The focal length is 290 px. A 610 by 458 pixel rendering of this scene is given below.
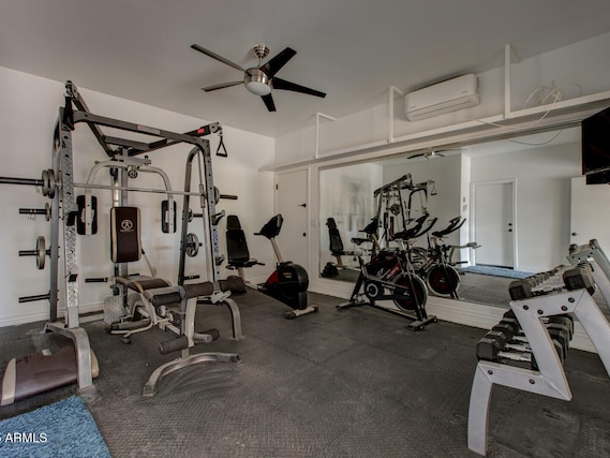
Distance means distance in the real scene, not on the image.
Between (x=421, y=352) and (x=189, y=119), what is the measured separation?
15.4ft

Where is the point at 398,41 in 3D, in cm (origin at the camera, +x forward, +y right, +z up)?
(274, 88, 177)

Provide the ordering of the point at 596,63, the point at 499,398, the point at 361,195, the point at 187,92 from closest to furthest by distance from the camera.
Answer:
the point at 499,398 < the point at 596,63 < the point at 187,92 < the point at 361,195

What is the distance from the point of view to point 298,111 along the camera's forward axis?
14.9 ft

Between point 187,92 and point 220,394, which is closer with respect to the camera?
point 220,394

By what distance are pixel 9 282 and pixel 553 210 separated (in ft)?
21.2

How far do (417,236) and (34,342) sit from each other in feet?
14.3

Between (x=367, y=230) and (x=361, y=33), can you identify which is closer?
(x=361, y=33)

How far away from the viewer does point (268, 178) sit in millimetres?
5874

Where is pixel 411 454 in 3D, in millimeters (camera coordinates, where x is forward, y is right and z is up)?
(1487, 546, -1154)

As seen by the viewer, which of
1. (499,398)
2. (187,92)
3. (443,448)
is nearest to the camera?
(443,448)

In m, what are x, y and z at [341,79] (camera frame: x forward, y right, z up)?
(3.51, 0.44, 1.79)

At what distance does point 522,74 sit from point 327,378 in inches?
138

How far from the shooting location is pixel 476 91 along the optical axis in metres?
3.15

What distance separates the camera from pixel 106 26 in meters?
2.61

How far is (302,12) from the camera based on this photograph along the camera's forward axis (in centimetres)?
237

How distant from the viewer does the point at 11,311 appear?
11.2ft

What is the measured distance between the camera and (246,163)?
5.54 meters

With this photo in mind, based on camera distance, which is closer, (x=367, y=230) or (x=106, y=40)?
(x=106, y=40)

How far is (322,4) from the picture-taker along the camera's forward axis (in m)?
2.28

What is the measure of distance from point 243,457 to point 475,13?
137 inches

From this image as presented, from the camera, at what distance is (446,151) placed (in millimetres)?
3772

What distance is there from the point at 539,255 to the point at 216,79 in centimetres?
459
